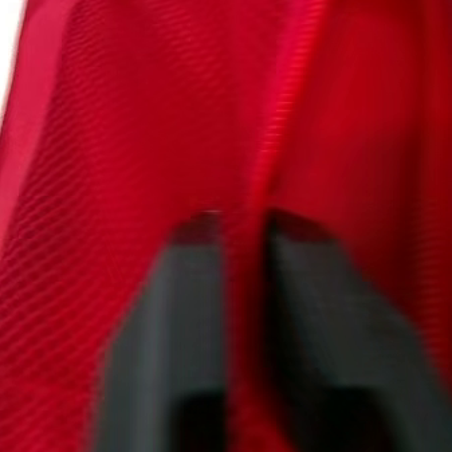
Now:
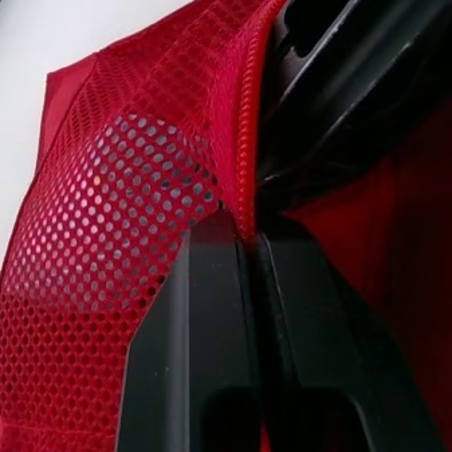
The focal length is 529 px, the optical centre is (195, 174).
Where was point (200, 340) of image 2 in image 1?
on the gripper
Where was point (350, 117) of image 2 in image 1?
moved
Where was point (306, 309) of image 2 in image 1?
on the gripper
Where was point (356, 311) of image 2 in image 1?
on the gripper
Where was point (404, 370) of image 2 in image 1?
on the gripper
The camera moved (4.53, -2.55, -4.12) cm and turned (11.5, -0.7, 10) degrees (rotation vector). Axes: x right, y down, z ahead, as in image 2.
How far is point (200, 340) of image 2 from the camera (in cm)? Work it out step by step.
In image 1: it moves with the camera, so can't triangulate
Depth by eye ≈ 6.0 cm
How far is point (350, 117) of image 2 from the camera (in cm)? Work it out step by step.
In image 1: it moved, so can't triangulate
Depth by eye ≈ 8.5 cm
